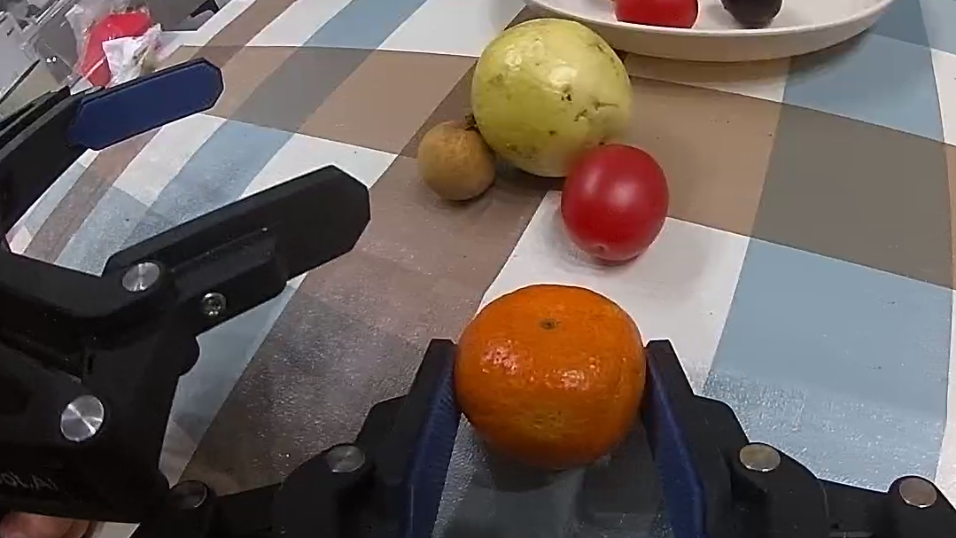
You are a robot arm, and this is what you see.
If the large yellow-green fruit seen at 549,96 were pushed to the orange seen at 549,377, would it move closer to the viewer or farther from the viewer?

Closer.

which direction does the small brown fruit seen at 456,160 need to be dragged to reach the red tomato seen at 614,201, right or left?

Right.

Toward the red tomato seen at 614,201, how far does the cream plate seen at 861,14 need to go in each camera direction: left/right, up/down, forward/back?

Left: 11.3 centimetres, down: 8.2 centimetres, back: 3.2 centimetres.

In terms of the image's left and right, which way does the cream plate seen at 861,14 go to reach the large yellow-green fruit seen at 549,96?

Left.

